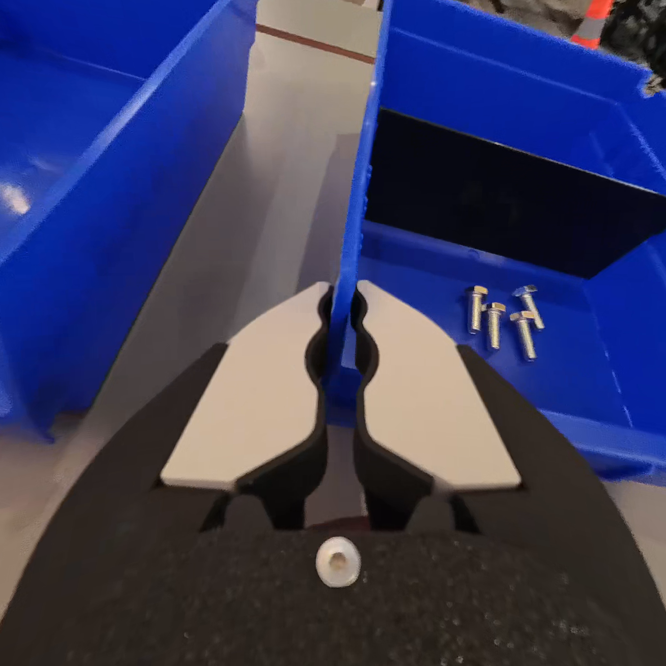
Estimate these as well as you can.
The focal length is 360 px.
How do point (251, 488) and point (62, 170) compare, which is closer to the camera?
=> Point (251, 488).
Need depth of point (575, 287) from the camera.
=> 26.0 centimetres.
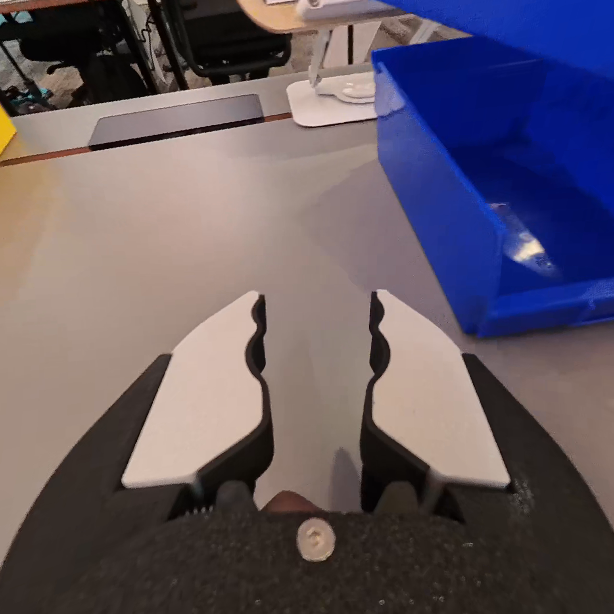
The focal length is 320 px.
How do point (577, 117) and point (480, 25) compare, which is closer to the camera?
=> Point (480, 25).
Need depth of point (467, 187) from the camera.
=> 17.7 centimetres.
